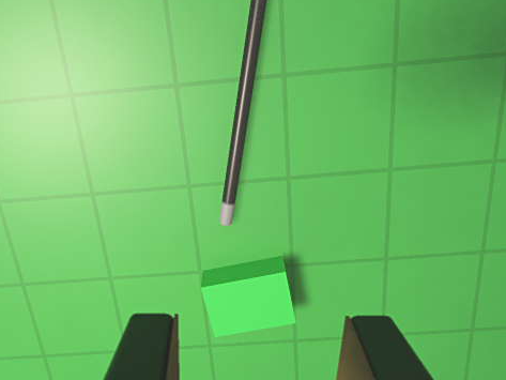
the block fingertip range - 20.3 cm
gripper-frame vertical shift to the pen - up: 1.8 cm
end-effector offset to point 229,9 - left: 0.2 cm, up: 6.0 cm and forward: 19.9 cm
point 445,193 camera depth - 30.0 cm
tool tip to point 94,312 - 25.4 cm
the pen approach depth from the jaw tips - 19.1 cm
